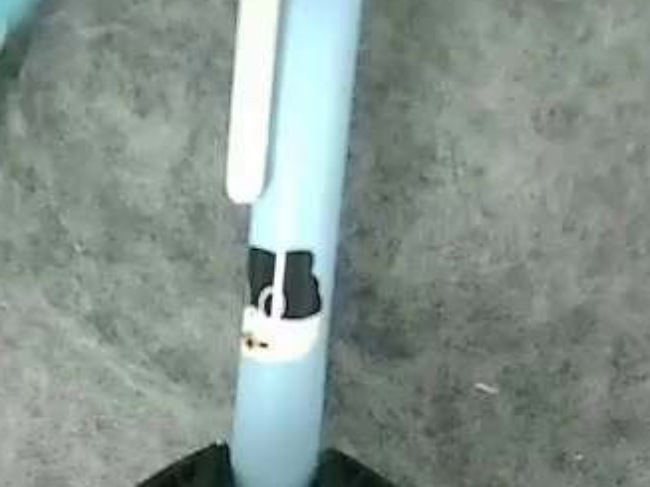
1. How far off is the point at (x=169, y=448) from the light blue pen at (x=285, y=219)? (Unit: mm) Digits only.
42
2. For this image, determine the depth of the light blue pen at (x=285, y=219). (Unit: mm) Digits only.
112
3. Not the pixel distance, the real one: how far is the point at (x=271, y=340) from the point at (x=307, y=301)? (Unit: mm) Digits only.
7
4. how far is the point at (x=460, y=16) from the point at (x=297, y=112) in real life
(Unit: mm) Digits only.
30
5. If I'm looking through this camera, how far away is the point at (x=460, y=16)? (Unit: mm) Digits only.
126
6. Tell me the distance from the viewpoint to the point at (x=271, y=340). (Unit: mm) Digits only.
113
